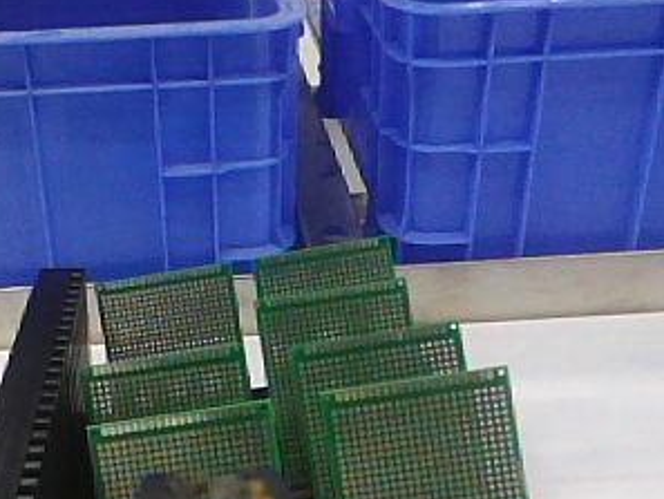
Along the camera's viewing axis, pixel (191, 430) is 35cm out.
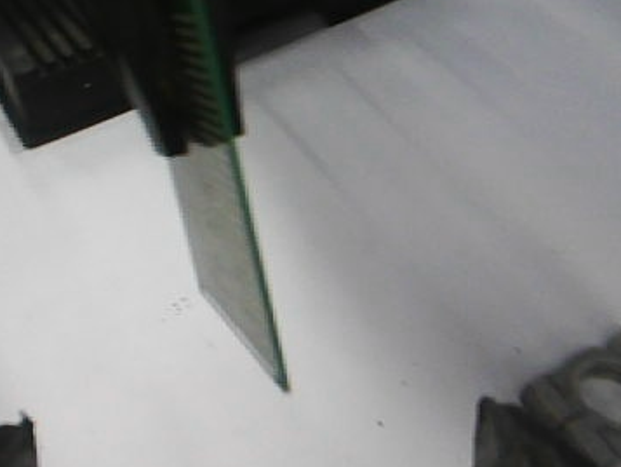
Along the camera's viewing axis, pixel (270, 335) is 18cm out.
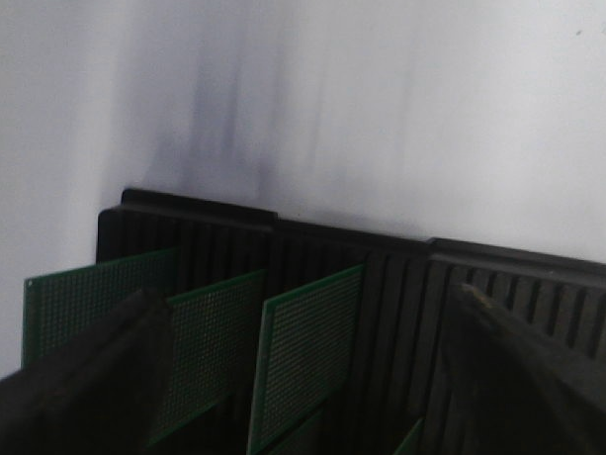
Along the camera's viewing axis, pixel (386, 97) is 26cm out.
